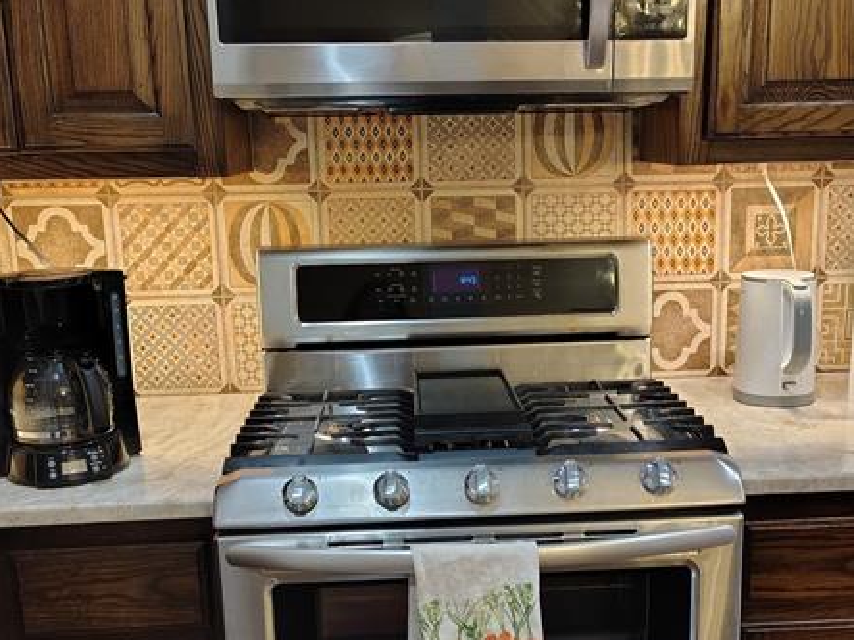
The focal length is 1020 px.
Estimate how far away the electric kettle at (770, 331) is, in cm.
188.0
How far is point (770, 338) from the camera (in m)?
1.81
